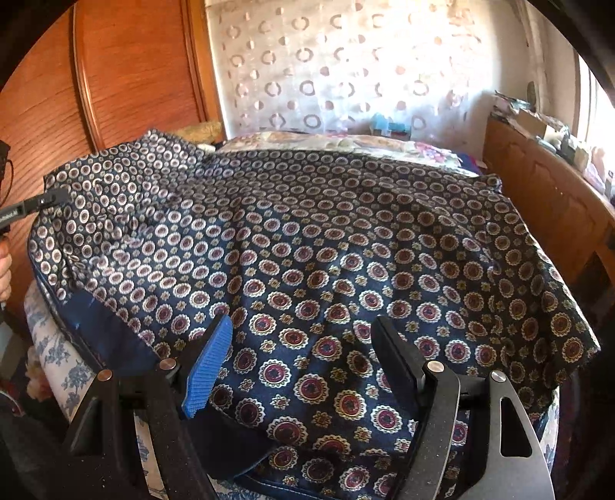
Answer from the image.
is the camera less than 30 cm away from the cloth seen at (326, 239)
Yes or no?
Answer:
Yes.
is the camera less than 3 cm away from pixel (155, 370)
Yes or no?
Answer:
No.
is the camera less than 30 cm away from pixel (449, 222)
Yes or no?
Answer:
Yes.
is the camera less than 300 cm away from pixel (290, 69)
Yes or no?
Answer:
Yes.
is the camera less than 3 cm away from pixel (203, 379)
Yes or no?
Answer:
No.
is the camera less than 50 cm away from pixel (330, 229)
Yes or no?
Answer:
Yes.
